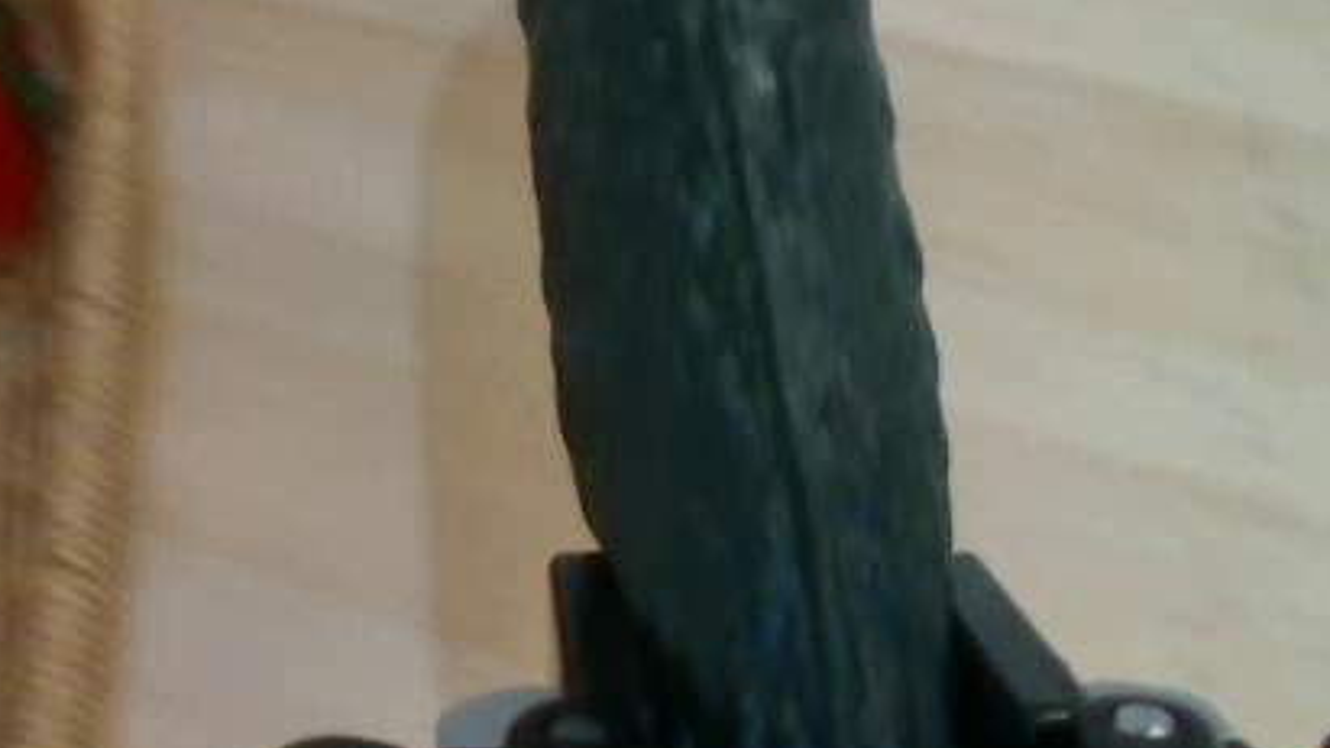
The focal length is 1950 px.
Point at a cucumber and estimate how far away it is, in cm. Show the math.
Pixel: (732, 267)
Edge pixels: (544, 285), (913, 238)
Apparent span = √((913 - 544)² + (285 - 238)²) = 372 px
Actual span ≈ 3.1 cm
Distance from the camera = focal length × actual span / apparent span = 1950 × 3.1 / 372 = 16.2 cm
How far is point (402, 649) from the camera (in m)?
0.365
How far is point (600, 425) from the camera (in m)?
0.161
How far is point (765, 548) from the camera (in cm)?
14.9
